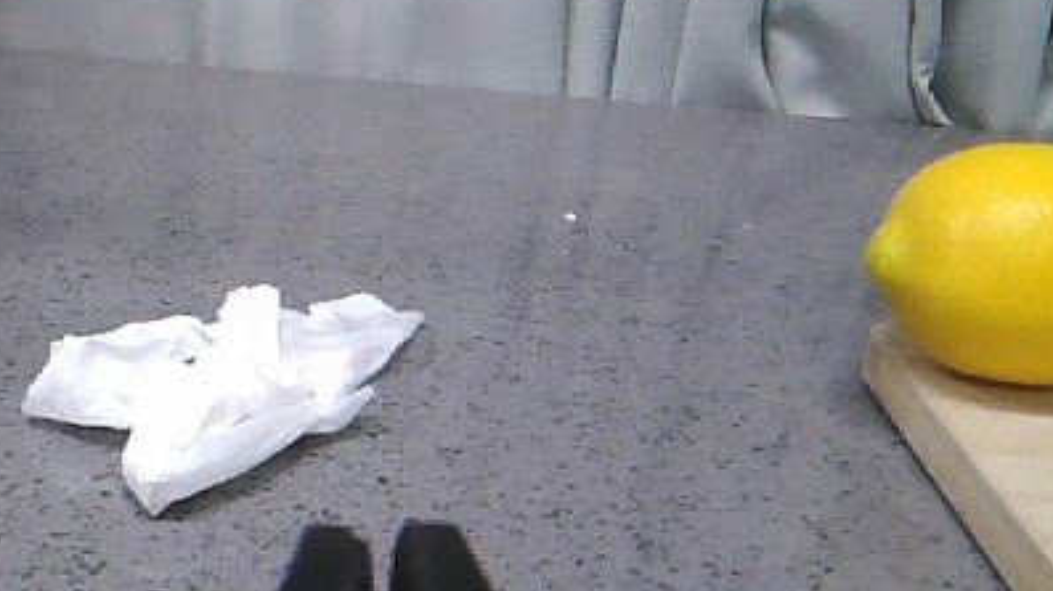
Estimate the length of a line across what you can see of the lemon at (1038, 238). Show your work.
Physical size ≈ 6.3 cm
Opposite edges: (1038, 144), (1038, 385)
Apparent size = 385 - 144 = 241 px
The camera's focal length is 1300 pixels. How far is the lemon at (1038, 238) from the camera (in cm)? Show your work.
Distance = focal length * physical size / apparent size = 1300 * 6.3 / 241 = 34.0 cm
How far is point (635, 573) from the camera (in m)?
0.294
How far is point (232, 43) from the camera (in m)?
0.716
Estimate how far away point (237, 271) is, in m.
0.442
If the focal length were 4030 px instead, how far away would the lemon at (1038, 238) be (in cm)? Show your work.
Distance = focal length * physical size / apparent size = 4030 * 6.3 / 241 = 105.3 cm
